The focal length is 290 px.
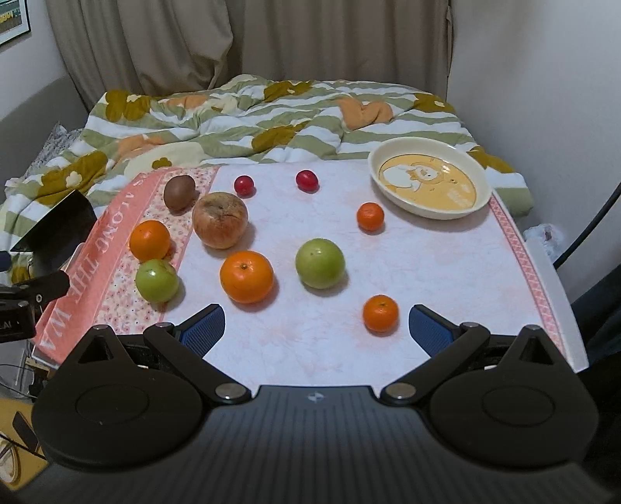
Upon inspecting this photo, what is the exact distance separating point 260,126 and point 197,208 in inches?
29.43

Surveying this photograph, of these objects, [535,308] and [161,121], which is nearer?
[535,308]

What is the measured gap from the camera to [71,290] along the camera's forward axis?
288 mm

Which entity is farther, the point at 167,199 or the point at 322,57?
the point at 322,57

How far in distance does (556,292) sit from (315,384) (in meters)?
0.302

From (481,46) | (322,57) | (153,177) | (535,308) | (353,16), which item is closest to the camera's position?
(535,308)

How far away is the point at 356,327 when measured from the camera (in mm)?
288

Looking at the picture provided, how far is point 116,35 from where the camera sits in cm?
97.3

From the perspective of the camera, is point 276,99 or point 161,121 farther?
point 276,99

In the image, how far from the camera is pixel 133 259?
356 millimetres

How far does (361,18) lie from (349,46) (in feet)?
0.593

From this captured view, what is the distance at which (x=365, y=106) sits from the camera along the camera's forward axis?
40.11 inches

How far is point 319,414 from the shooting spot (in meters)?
0.050

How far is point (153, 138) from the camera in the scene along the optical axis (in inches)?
35.94

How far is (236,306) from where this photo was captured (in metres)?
0.308

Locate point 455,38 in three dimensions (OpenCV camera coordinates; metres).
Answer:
(0.688, -0.978, 1.041)

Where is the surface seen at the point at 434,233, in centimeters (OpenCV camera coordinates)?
(16.2, -0.7, 36.9)

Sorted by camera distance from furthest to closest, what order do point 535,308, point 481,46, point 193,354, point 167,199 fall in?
point 481,46, point 167,199, point 535,308, point 193,354

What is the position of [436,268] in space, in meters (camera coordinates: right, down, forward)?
(0.149, 0.036, 0.332)

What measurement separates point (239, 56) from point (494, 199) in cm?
141.1

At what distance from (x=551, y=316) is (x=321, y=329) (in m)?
0.279

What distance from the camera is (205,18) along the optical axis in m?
1.000

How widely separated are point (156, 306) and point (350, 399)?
1.071 feet
